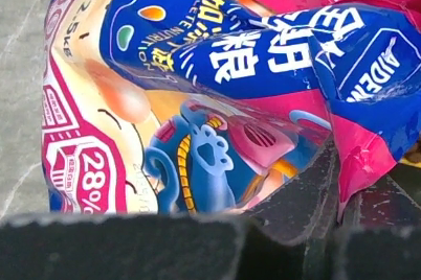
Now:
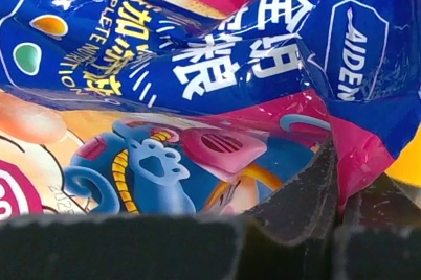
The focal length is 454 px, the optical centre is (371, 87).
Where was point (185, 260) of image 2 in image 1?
on the gripper
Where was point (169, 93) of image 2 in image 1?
moved
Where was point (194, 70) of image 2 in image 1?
moved
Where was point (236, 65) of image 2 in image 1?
moved
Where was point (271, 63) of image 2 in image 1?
moved
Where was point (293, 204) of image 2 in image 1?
on the gripper
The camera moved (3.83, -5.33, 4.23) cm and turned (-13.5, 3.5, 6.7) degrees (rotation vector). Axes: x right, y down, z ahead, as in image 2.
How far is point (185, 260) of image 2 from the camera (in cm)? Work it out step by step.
In image 1: it moves with the camera, so can't triangulate
Depth ~ 3.2 cm
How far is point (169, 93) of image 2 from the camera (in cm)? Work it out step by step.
In image 1: it moved, so can't triangulate
Depth ~ 16.5 cm
